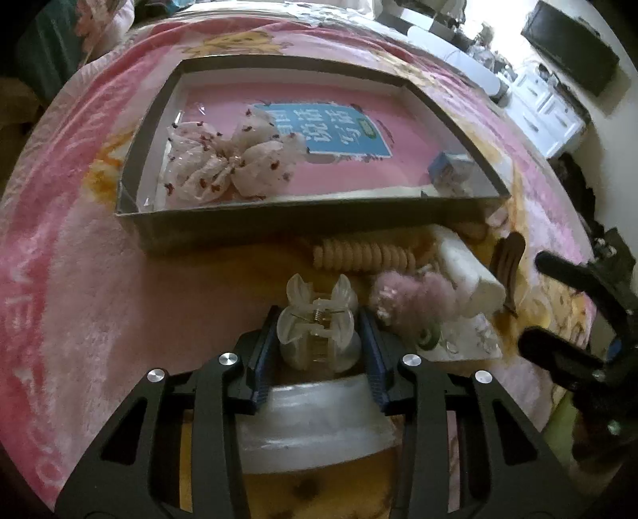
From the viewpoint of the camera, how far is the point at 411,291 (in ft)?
0.332

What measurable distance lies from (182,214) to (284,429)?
0.324 feet

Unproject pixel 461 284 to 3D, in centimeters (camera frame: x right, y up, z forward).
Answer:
(7.0, -1.5, 10.6)

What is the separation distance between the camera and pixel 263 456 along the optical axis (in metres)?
0.072

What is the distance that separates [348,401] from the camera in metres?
0.088

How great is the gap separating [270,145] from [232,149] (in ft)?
0.099

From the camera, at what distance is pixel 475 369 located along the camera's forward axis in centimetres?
12.3

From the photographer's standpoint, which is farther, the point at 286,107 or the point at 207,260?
the point at 286,107

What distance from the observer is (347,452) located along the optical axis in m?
0.081

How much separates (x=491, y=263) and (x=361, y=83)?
0.875 feet

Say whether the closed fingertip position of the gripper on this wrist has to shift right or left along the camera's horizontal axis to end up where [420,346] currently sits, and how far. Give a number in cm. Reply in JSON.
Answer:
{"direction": "right", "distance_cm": 4.9}

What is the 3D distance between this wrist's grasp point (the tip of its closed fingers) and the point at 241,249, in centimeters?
5.7

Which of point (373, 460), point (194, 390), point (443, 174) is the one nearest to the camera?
point (194, 390)

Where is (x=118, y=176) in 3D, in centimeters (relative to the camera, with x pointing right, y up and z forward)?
(-15.5, 6.1, 13.6)

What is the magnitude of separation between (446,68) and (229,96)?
2.825 ft

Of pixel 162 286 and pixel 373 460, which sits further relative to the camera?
pixel 162 286

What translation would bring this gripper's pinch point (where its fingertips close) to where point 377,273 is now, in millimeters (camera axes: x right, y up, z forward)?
(34, 24, 10)

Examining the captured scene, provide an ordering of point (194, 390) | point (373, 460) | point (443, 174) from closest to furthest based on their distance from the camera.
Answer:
point (194, 390) < point (373, 460) < point (443, 174)

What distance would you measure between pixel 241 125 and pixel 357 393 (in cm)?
16.3

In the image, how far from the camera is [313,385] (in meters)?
0.088

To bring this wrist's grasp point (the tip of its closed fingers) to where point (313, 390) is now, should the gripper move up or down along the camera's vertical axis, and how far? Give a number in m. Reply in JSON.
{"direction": "down", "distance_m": 0.019}

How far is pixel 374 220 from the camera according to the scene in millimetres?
142

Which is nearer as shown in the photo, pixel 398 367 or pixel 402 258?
pixel 398 367

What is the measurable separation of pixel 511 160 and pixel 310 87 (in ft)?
1.321

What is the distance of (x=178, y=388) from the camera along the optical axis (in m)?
0.063

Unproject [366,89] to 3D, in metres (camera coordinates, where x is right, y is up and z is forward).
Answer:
(0.064, 0.221, 0.272)

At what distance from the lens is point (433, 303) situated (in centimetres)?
9.8
